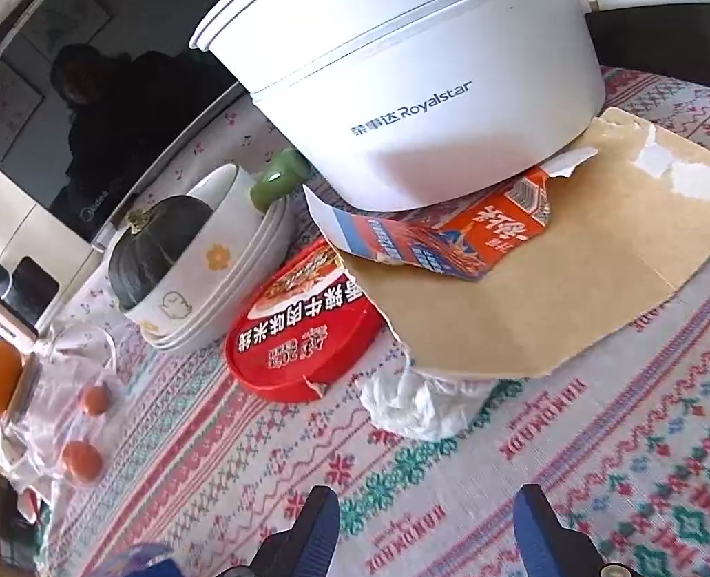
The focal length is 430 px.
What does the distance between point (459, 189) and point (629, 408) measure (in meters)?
0.151

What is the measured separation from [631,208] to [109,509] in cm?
45.4

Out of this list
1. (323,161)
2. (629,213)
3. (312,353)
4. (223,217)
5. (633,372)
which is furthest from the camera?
(223,217)

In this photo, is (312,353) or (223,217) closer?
(312,353)

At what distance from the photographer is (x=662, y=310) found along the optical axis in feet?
0.441

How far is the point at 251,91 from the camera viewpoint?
0.804 ft

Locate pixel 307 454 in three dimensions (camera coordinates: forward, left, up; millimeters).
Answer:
(199, 25, -81)

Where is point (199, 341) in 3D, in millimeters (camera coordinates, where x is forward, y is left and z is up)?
(305, 118, -34)

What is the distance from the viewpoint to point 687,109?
195 millimetres

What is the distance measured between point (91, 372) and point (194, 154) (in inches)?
11.01

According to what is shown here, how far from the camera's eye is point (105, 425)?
41.4cm

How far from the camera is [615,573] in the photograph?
57 mm

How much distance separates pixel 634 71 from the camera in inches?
9.92

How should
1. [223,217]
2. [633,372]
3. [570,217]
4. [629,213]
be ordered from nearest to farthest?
[633,372], [629,213], [570,217], [223,217]

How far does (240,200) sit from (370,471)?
20.9 centimetres

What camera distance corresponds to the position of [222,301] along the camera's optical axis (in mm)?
289

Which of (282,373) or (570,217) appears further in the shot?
(282,373)

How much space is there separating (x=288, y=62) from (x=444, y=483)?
21.0 cm

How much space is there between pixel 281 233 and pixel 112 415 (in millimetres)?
298

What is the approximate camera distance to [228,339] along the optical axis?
0.883ft

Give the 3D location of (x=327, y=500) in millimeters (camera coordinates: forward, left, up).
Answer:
(105, 9, -57)

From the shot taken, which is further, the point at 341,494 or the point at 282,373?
the point at 282,373

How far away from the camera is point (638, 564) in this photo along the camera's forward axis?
85 millimetres
